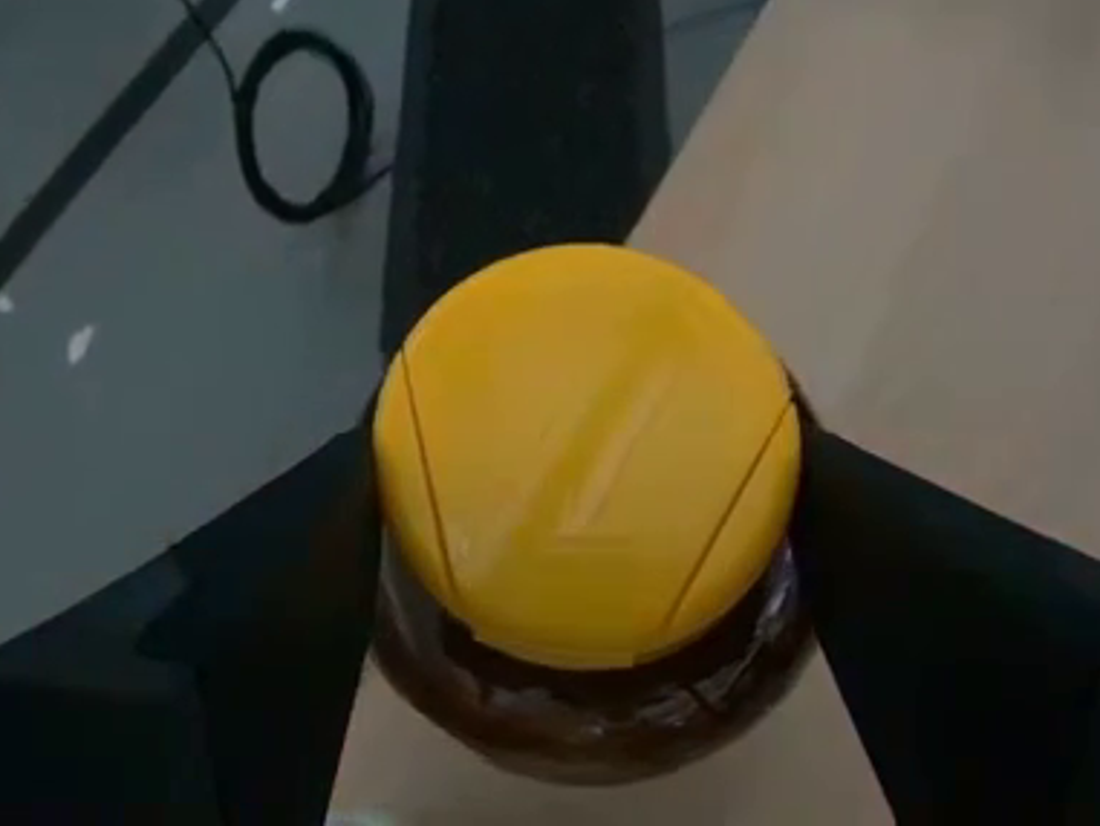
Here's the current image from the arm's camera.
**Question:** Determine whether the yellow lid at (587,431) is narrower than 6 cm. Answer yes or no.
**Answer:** Yes.

